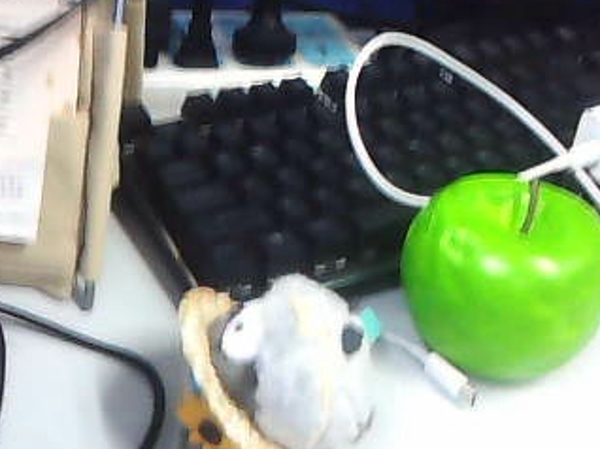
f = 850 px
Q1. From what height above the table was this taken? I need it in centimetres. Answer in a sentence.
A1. It's 26.4 centimetres up.

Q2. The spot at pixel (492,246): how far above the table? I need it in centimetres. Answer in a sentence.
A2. Its height is 6.3 centimetres.

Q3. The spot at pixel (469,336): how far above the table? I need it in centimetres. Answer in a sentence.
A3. It's 3.1 centimetres up.

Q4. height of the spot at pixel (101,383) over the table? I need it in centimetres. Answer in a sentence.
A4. Its height is 0.0 centimetres.

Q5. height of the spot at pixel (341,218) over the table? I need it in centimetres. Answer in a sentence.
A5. It's 3.2 centimetres up.

